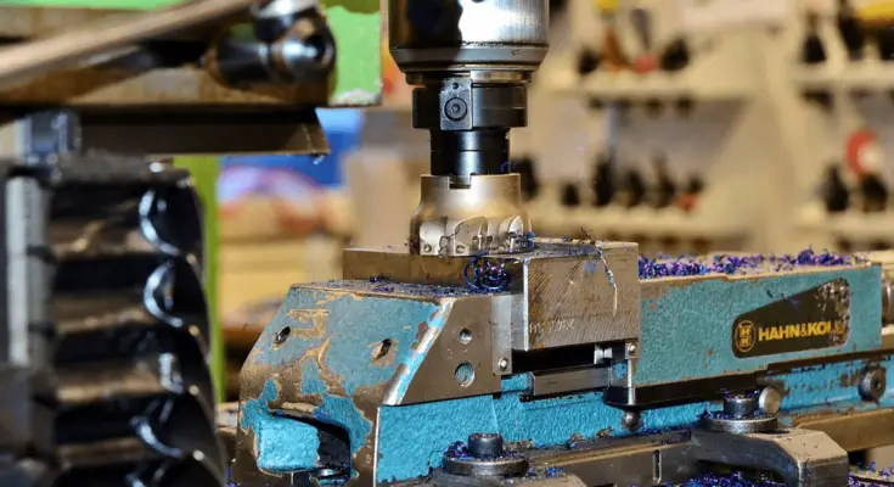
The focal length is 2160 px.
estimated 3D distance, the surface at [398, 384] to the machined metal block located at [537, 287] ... 8.5 centimetres
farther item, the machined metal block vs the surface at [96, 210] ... the machined metal block
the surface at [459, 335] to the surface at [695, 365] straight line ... 16.8 centimetres
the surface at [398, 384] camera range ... 99.5 centimetres
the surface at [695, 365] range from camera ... 112.2 centimetres
